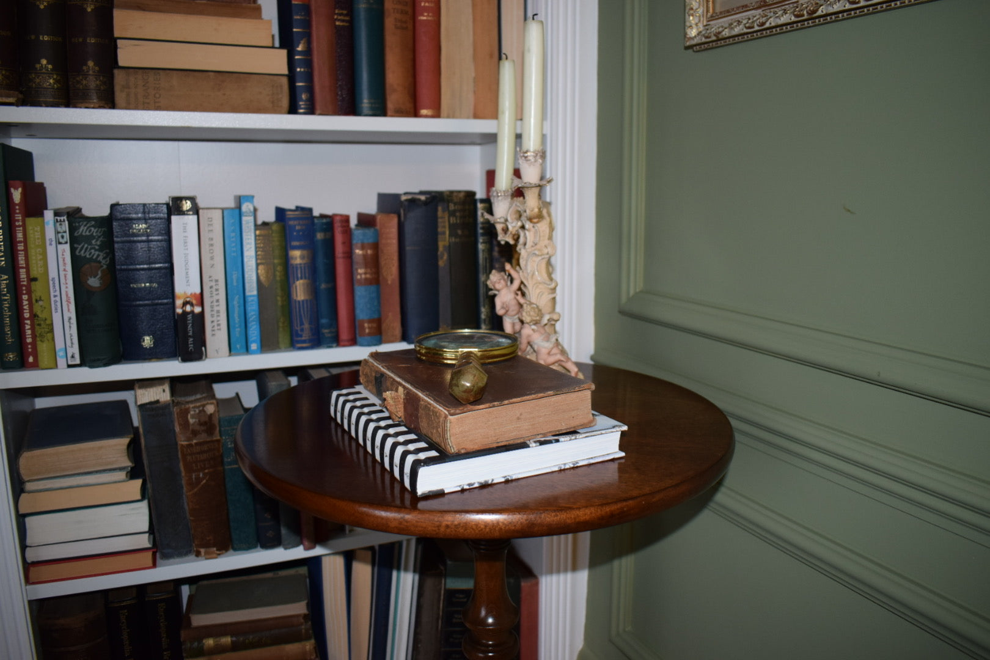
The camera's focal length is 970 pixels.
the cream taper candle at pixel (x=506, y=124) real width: 17 mm
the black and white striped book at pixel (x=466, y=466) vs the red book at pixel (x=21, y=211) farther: the red book
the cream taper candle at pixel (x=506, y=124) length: 135 mm
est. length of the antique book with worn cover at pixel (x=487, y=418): 211 mm
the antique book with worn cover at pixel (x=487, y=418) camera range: 857 mm
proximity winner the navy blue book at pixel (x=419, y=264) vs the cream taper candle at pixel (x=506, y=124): the cream taper candle
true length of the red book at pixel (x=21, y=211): 234 mm
